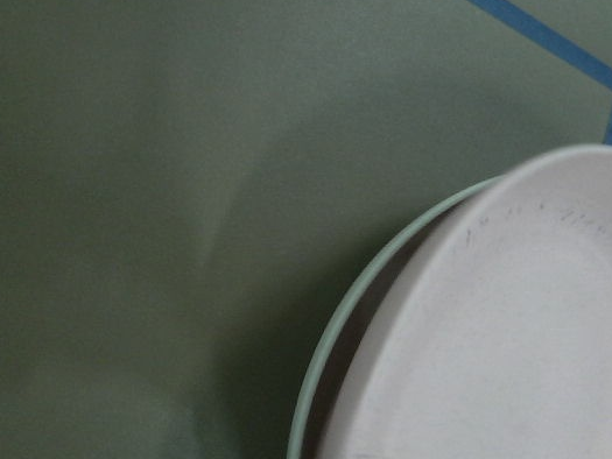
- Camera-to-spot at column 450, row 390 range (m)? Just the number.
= 0.202
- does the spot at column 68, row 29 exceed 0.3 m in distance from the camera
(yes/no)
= no
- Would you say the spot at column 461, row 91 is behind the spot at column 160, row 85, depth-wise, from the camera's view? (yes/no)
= yes
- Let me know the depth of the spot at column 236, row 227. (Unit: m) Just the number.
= 0.190
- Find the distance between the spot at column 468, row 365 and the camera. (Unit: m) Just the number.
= 0.206
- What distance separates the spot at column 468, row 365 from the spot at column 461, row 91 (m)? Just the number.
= 0.113
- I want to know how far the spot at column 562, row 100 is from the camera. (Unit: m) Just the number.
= 0.256
